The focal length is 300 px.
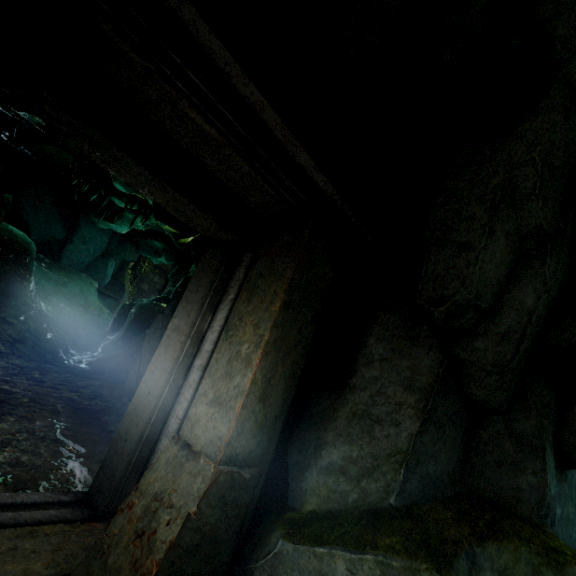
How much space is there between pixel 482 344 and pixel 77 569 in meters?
3.83

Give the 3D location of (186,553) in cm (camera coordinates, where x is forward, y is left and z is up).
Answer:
(202, 69, -179)

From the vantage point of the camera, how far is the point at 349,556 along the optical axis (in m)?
2.15

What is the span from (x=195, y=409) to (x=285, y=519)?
1.24 meters

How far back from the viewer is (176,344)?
3.50m

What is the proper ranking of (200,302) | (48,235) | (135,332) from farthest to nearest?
(48,235) > (135,332) > (200,302)

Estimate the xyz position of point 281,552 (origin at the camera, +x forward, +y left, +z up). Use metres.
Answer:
(2.32, 0.05, -2.06)

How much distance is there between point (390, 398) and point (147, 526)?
2335mm

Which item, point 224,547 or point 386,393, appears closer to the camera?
point 224,547

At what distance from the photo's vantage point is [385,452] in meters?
2.78

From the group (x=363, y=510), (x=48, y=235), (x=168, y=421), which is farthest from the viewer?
(x=48, y=235)

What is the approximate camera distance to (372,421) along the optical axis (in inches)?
119

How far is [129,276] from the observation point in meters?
34.4

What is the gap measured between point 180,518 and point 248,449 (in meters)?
0.63

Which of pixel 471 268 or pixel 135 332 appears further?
pixel 135 332

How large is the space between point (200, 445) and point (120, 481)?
142 cm

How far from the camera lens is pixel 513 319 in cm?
281

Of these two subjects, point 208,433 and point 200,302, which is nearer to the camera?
point 208,433

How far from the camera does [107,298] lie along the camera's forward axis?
83.3 feet

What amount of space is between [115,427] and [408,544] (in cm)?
536

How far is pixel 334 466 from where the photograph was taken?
2900 millimetres

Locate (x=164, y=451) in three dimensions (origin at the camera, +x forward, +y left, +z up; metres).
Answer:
(2.57, 1.05, -1.40)

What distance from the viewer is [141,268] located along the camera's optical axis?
35.9 metres
